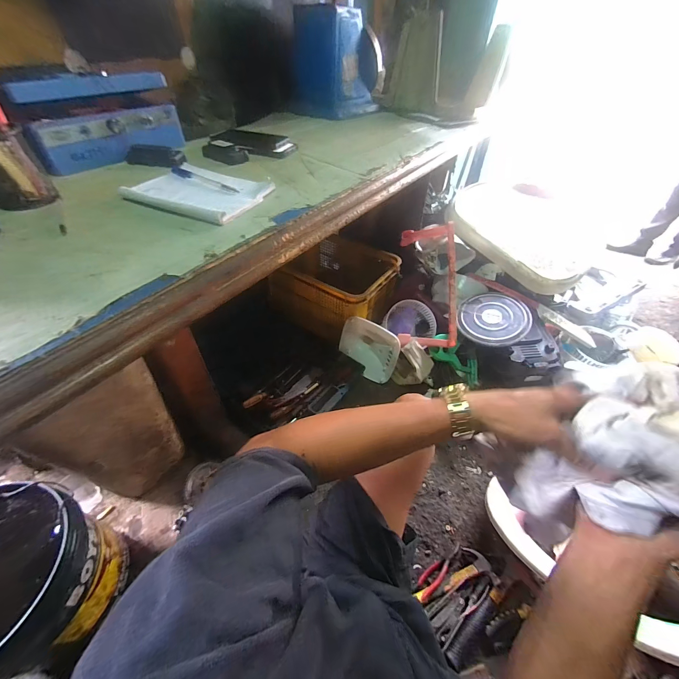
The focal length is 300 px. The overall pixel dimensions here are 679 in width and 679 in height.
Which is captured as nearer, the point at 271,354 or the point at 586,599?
the point at 586,599

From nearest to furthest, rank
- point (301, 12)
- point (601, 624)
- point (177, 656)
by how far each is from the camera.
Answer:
point (177, 656), point (601, 624), point (301, 12)

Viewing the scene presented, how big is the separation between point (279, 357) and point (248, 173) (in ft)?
2.27

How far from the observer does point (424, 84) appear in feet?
3.43

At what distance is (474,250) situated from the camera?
118.0 cm

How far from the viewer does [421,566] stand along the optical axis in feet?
2.59

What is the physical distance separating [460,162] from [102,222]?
65.62 inches

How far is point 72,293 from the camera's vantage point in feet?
1.12

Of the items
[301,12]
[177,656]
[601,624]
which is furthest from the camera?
[301,12]

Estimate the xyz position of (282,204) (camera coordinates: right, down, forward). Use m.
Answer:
(-0.098, -0.231, 0.515)

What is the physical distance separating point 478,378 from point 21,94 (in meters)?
1.34

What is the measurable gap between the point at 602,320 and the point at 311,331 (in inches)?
51.62

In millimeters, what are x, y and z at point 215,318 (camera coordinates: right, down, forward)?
(-434, -74, 1051)

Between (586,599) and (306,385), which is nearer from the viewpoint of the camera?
(586,599)

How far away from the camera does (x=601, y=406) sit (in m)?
0.30

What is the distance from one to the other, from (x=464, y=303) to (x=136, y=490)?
47.67 inches

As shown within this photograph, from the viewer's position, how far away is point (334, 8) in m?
0.82

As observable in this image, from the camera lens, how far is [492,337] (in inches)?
40.90

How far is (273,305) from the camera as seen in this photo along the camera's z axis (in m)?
1.14

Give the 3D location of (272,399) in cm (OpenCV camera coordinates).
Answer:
(-23.2, 20.7, 103.5)

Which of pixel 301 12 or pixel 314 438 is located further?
pixel 301 12

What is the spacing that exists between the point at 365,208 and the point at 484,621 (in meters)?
0.98

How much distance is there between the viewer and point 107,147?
0.59m
